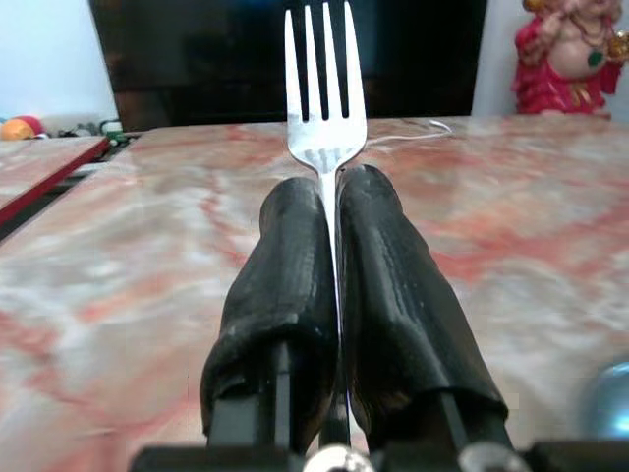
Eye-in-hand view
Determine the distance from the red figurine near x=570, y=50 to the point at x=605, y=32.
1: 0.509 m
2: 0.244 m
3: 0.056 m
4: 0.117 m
4
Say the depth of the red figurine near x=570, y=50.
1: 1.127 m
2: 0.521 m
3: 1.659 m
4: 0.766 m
1
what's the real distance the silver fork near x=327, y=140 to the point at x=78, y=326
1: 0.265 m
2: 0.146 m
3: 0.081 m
1
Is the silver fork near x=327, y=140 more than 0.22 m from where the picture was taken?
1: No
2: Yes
1
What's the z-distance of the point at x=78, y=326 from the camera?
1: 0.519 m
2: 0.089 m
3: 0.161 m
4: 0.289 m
4
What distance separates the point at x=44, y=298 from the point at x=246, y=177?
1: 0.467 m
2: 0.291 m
2
